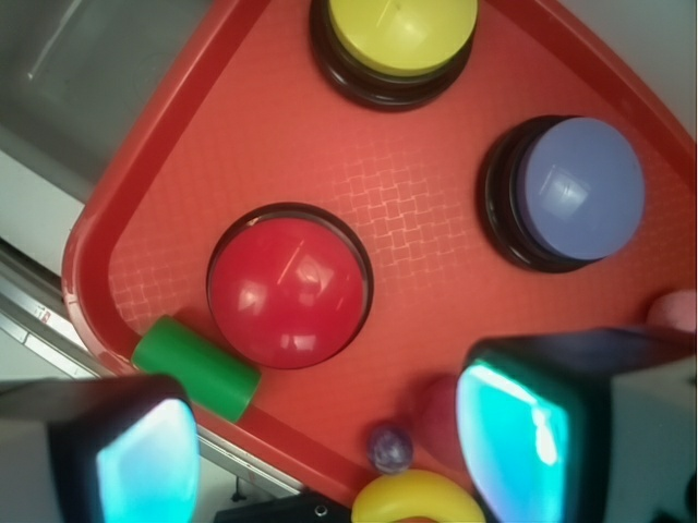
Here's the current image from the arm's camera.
What's the range from the camera to the button at (286, 288) (inches)? Roughly is fine.

6 inches

Which is nearer in depth, point (419, 246) or point (530, 172)?

point (530, 172)

What is the distance between point (242, 241) and point (180, 373), measured point to point (inches)? Roughly is fine.

3 inches

